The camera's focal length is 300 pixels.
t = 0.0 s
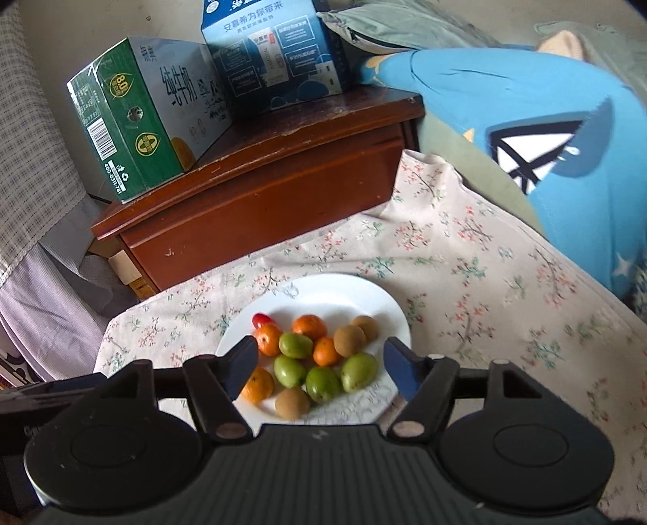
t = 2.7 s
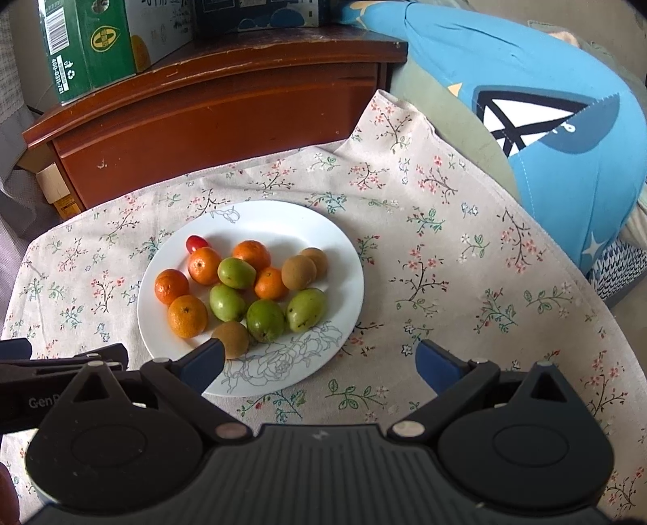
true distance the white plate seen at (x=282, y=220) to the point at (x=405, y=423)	10.5 in
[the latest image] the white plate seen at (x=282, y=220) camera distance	12.0 in
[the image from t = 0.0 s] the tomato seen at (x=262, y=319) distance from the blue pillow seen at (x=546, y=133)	12.6 in
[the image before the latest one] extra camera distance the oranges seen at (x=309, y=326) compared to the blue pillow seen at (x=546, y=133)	5.3 in
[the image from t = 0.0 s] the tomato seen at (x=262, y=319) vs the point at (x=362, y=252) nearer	The tomato seen at (x=262, y=319)
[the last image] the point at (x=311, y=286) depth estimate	10.2 in
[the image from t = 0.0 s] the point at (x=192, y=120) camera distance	14.6 in
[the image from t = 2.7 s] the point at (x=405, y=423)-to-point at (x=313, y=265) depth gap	7.0 in
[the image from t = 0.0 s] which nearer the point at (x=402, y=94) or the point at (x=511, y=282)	The point at (x=511, y=282)
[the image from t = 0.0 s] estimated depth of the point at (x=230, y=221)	15.7 in
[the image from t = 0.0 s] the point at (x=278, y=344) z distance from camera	11.4 in
